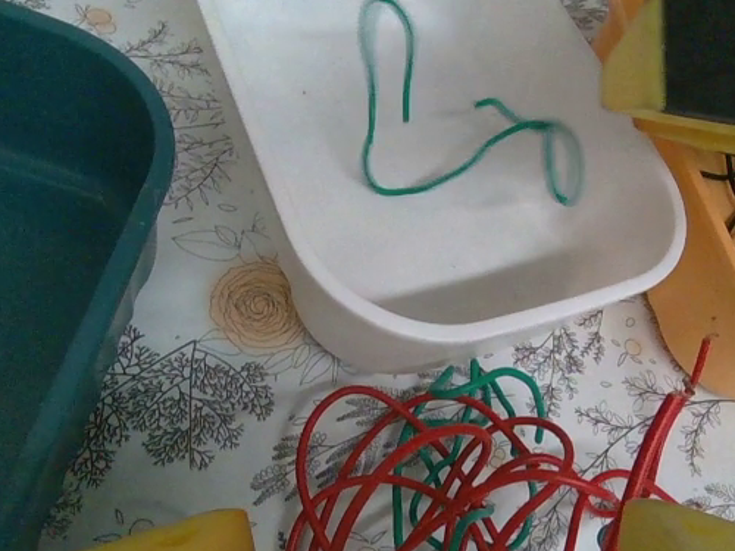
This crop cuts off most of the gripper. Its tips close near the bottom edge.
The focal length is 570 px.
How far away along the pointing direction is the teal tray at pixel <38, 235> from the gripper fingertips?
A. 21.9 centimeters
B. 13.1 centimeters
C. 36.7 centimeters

B.

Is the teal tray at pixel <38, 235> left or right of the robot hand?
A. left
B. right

A.

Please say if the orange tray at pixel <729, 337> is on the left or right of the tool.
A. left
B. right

B.

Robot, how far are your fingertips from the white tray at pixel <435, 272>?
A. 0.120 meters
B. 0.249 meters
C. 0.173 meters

C.

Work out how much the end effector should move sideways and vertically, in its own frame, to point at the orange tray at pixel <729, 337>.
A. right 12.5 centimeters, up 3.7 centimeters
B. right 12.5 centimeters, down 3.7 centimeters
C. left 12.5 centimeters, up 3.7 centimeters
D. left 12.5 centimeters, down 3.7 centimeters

B.

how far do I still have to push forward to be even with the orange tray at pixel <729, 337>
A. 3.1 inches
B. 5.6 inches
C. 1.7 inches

B.

